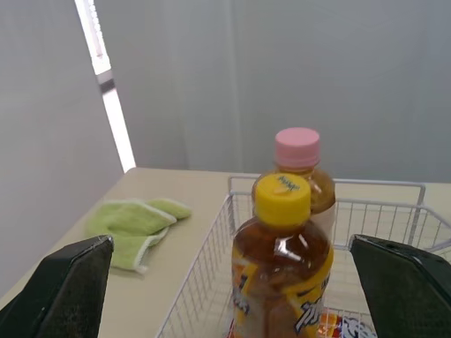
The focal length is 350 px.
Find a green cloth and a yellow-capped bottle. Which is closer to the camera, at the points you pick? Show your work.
Green cloth: at (137, 224), depth: about 61.0 cm
Yellow-capped bottle: at (282, 253), depth: about 19.4 cm
Depths: 19.4 < 61.0
Answer: yellow-capped bottle
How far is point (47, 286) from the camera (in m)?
0.066
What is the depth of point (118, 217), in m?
0.616
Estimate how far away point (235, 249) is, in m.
0.211
